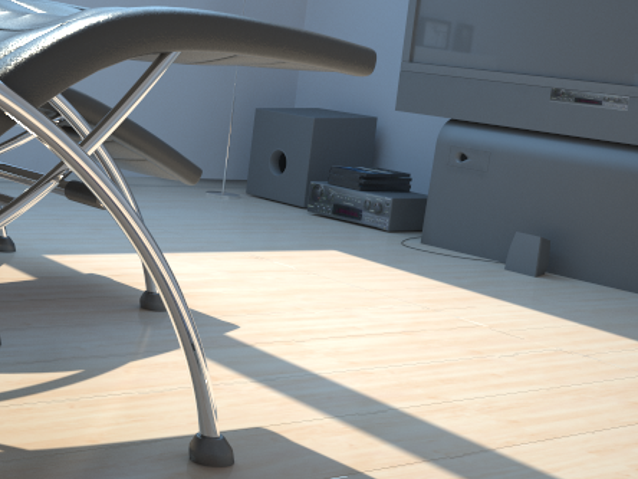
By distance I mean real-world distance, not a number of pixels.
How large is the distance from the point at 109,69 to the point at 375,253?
66.6 inches

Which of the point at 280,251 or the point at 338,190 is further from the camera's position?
the point at 338,190

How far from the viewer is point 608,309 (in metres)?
4.02

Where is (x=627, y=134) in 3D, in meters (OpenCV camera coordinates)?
(1.06, -0.36, 4.48)

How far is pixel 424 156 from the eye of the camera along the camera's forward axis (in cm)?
576

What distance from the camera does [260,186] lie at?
5.85 m

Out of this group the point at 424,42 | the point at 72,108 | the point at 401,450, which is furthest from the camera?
the point at 424,42

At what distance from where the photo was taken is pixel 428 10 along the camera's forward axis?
198 inches

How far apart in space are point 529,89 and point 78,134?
7.32 ft

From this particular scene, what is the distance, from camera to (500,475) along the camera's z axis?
220 cm

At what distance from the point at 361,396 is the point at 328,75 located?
12.3 feet

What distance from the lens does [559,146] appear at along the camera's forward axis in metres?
4.64

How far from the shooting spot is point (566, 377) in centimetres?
301

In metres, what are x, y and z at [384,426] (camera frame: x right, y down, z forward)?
(0.12, 0.35, 2.40)

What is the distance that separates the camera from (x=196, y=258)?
4.00 metres

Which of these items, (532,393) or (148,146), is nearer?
(532,393)

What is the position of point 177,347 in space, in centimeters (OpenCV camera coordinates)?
(-31, 24, 280)

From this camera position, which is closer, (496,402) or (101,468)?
(101,468)

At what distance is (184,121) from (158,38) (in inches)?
159

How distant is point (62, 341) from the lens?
2713 millimetres

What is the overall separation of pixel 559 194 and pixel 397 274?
30.8 inches

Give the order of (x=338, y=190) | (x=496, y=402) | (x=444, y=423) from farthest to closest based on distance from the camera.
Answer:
1. (x=338, y=190)
2. (x=496, y=402)
3. (x=444, y=423)

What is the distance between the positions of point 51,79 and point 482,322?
2.01m
